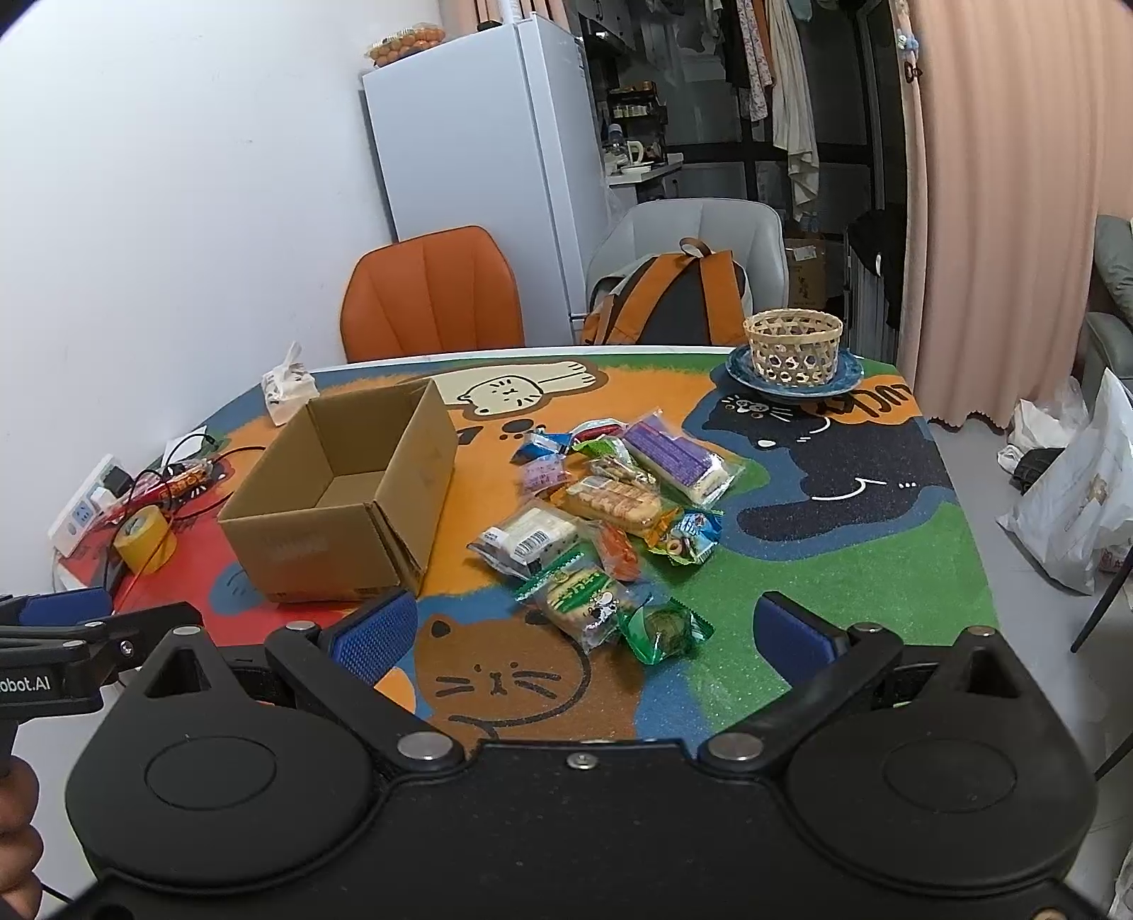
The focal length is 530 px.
the green packet at (663, 629) ↔ the purple packet at (677, 458) distance (inches):
7.4
the purple packet at (677, 458) span across (inches):
1.7
depth of the blue plate at (794, 392) (inches):
20.4
